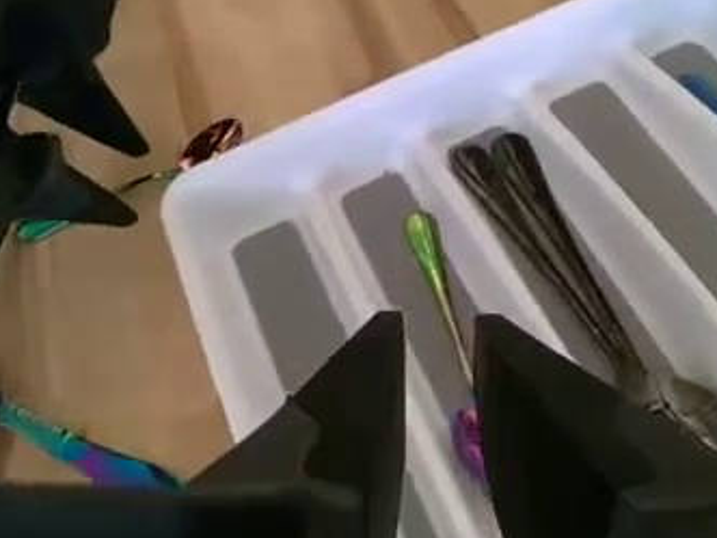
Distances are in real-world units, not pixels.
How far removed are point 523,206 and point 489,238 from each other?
0.03 meters

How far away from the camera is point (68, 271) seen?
37.1 cm

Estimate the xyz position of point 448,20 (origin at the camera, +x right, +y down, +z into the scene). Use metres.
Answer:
(0.053, -0.146, 0.403)

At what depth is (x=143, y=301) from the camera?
13.95 inches

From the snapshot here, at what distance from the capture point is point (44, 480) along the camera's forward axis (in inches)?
12.67

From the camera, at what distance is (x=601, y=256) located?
314mm

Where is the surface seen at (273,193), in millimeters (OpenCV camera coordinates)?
(-42, -38, 348)

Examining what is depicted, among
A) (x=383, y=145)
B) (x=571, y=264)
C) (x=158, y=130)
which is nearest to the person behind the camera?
(x=571, y=264)

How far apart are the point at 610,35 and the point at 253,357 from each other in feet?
0.78

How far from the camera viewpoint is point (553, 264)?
0.31m

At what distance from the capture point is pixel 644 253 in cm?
30.7

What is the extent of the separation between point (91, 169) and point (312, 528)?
39.8 cm

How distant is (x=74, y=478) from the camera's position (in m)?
0.32

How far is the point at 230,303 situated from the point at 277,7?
0.21 meters

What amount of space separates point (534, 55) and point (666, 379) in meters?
0.17

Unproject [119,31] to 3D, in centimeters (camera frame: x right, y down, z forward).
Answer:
(-15.4, -15.4, 44.7)

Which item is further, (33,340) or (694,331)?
(33,340)

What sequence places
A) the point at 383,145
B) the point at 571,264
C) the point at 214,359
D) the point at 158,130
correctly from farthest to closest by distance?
the point at 158,130 > the point at 383,145 > the point at 571,264 > the point at 214,359

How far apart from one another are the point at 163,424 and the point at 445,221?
6.31 inches

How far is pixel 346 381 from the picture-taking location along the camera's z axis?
81 millimetres

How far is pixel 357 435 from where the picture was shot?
0.07 m

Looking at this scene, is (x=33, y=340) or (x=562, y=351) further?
(x=33, y=340)

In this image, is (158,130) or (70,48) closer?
(70,48)
